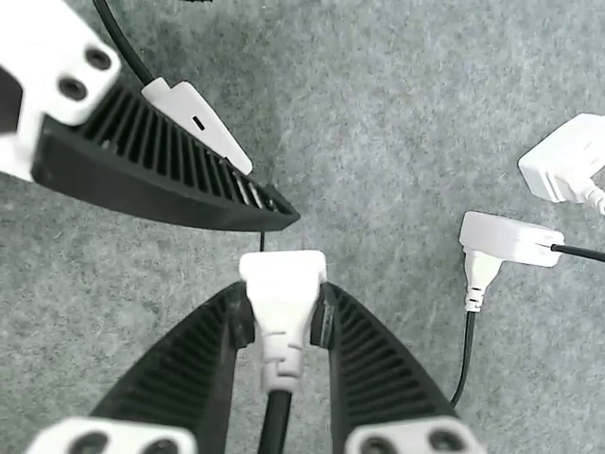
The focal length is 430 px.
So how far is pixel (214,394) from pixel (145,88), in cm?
15.1 cm.
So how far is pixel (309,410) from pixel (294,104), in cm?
17.4 cm.
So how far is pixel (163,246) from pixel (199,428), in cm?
14.9 cm.
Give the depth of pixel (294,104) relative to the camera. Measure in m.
0.219 m.
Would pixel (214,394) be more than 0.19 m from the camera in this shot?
No.
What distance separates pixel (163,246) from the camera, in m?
0.216 m.
